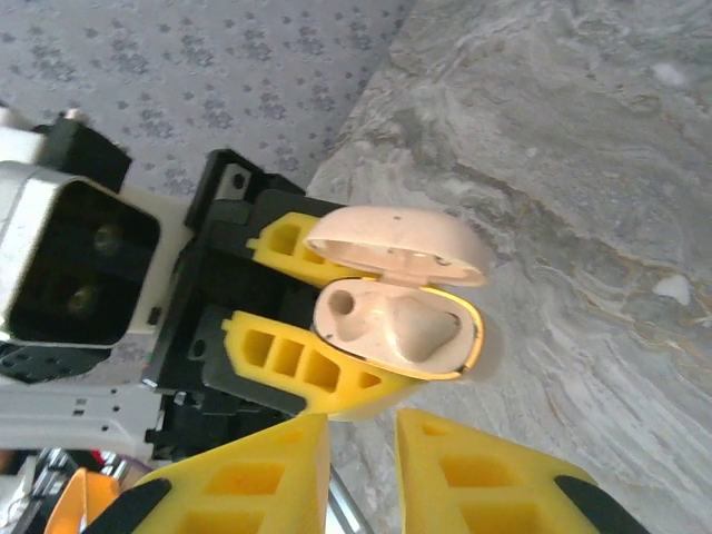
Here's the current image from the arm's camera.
Find the lid in the camera frame (x right, y up, z forward) and report its coordinates in inches.
(0.6, 0.2, 3.8)
